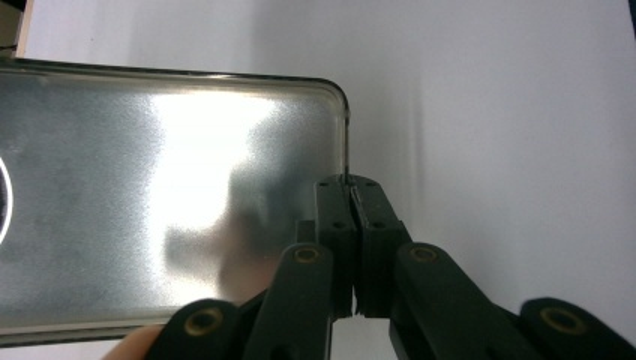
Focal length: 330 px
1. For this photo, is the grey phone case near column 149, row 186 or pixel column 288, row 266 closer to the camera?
pixel column 288, row 266
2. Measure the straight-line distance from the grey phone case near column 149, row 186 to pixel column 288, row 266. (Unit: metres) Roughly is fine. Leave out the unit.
0.07
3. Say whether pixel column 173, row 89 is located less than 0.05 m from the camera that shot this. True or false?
false
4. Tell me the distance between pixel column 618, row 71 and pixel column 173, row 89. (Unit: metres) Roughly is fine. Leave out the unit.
0.15
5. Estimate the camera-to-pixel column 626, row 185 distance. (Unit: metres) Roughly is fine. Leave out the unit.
0.11
